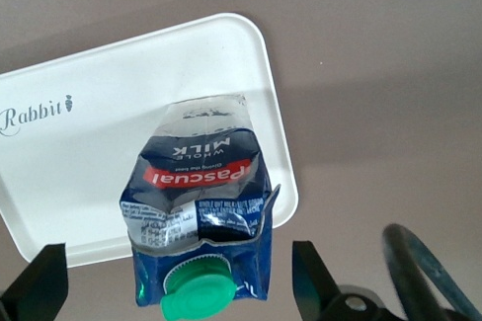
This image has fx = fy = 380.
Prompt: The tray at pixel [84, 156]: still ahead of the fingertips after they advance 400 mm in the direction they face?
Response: No

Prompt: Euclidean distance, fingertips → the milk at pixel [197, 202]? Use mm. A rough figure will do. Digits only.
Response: 22

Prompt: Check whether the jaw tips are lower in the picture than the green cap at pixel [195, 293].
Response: No

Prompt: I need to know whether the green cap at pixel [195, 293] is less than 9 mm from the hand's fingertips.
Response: No

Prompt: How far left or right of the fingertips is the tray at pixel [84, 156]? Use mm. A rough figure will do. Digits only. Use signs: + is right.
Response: -107

